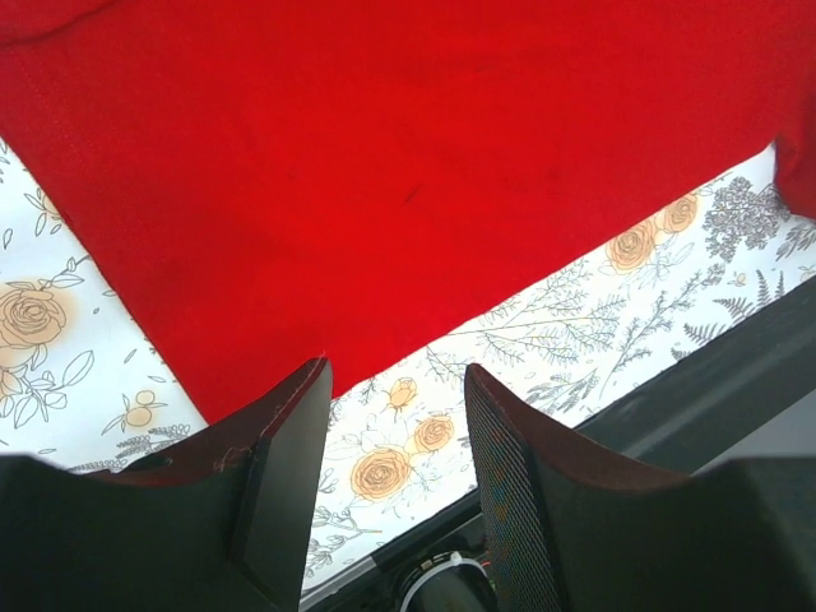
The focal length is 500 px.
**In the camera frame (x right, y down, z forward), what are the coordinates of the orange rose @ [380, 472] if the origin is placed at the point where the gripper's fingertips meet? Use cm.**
(-0.9, 8.2, 16.0)

